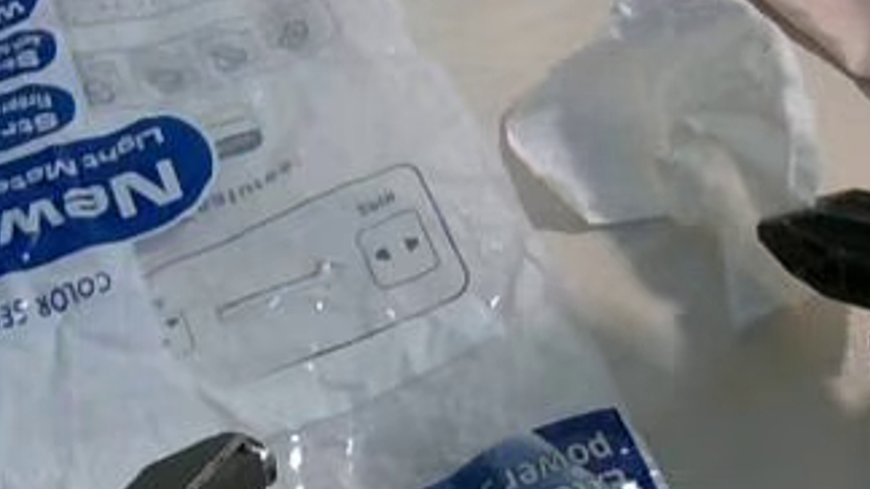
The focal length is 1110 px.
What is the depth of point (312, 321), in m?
0.31
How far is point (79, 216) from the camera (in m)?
0.32
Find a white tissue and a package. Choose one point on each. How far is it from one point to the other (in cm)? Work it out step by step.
White tissue: at (678, 116), depth ≈ 35.7 cm
Package: at (175, 197), depth ≈ 32.6 cm
Gap across the image ≈ 15.6 cm
Depth gap = 35.7 - 32.6 = 3.1 cm
Total distance = √(gap across the image² + depth gap²) = √(15.6² + 3.1²) = 15.9 cm
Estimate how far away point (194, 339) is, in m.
0.30
